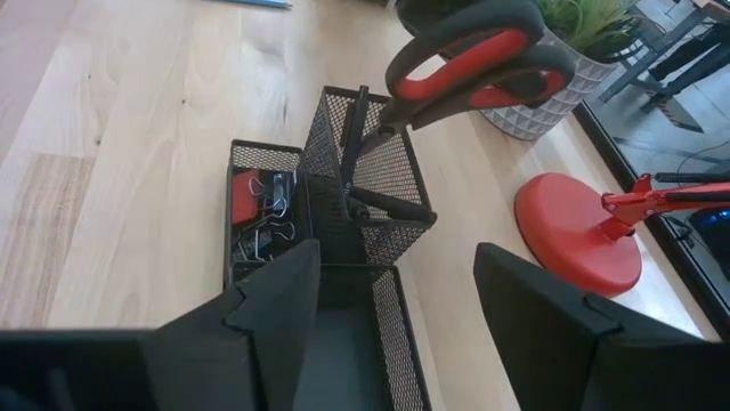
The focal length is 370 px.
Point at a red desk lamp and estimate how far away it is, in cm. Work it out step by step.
Position in the image: (576, 233)
Endpoints: (622, 194), (622, 292)
Apparent size = 292 - 194 = 98 px
Physical size ≈ 9.7 cm
Depth = focal length · physical size / apparent size = 370 · 9.7 / 98 = 36.6 cm
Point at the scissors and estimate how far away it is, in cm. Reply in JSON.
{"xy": [508, 72], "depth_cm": 15.4}
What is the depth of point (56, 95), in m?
0.27
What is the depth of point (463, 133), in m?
0.45
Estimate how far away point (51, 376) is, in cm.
3.5
